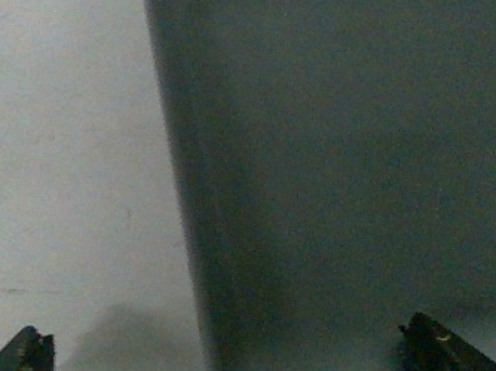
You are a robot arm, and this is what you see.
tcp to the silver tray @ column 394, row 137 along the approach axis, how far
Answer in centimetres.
5.0 centimetres

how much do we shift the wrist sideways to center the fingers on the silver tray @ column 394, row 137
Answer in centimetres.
4.3 centimetres right

